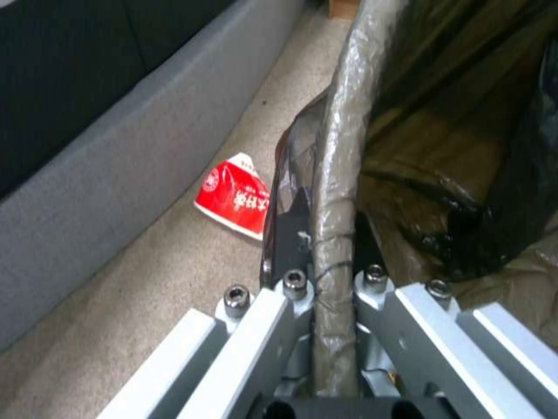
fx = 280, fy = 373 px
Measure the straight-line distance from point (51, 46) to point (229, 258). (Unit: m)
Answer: distance from point (51, 46) to point (229, 258) is roughly 0.329 metres
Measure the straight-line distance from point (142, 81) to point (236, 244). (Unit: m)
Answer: distance from point (142, 81) to point (236, 244) is roughly 0.258 metres
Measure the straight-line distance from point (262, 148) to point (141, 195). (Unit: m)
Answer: distance from point (262, 148) to point (141, 195) is roughly 0.274 metres
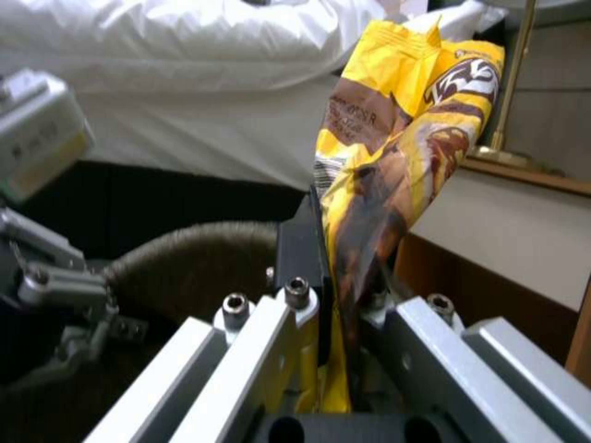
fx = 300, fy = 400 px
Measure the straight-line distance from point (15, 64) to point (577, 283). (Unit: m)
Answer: distance from point (15, 64) to point (577, 283) is roughly 0.855 metres
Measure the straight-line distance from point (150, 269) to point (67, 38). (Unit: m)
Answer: distance from point (150, 269) to point (67, 38) is roughly 0.350 metres
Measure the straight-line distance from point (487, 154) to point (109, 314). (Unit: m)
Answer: distance from point (487, 154) to point (109, 314) is roughly 0.742 metres
